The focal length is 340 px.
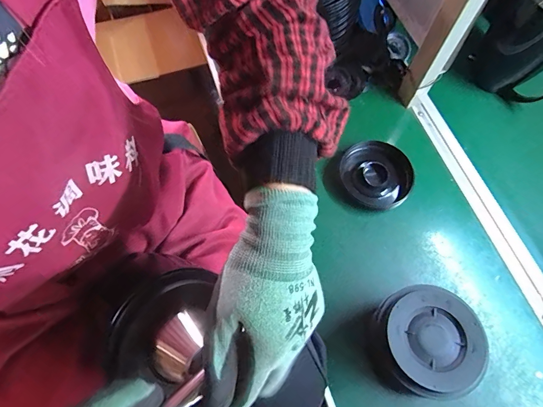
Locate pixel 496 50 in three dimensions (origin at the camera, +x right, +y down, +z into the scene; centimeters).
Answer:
(41.2, -28.0, 62.3)

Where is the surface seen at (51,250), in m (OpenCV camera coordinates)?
(-0.174, 0.037, 0.270)

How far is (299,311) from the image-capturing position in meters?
0.244

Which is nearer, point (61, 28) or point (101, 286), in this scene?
point (61, 28)

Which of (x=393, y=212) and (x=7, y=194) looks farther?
(x=393, y=212)

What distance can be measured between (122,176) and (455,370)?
1.305ft

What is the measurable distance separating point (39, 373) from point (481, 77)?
867 millimetres

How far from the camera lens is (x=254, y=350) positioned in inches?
9.00

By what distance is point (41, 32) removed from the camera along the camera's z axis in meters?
0.174

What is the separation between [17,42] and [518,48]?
713 millimetres

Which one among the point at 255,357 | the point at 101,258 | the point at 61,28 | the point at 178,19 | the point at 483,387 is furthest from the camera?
the point at 178,19

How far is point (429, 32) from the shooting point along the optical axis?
563 mm

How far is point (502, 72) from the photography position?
2.091 ft

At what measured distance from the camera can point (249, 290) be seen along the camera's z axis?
23.1cm

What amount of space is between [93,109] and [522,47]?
2.217ft

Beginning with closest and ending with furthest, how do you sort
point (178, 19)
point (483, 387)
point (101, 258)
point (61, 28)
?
point (61, 28)
point (101, 258)
point (483, 387)
point (178, 19)

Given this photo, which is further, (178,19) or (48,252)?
(178,19)

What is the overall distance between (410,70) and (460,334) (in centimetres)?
45.2

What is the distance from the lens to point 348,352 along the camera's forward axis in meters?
0.471

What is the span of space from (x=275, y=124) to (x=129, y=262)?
252 mm

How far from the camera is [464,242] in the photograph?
21.08 inches

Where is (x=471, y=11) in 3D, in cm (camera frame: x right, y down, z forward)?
(28.2, -27.1, 48.1)

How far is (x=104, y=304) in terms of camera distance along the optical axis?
0.377 m
